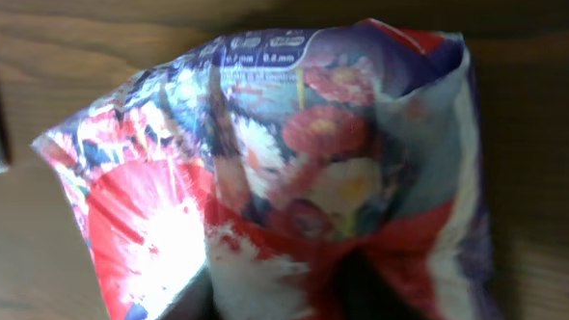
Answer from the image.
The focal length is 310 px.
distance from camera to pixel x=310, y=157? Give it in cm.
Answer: around 6.6 centimetres
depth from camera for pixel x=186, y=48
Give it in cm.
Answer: around 12.9 centimetres
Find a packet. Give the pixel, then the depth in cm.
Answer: x=300, y=167, 6.6 centimetres
